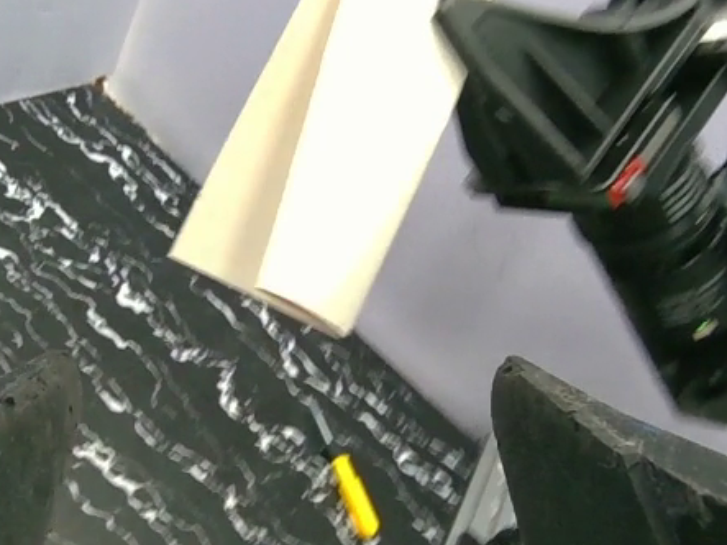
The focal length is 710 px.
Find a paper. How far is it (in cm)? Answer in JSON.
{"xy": [294, 219], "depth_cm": 20.7}
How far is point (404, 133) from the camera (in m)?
0.228
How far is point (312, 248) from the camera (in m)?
0.208
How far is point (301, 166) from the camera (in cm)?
21.0
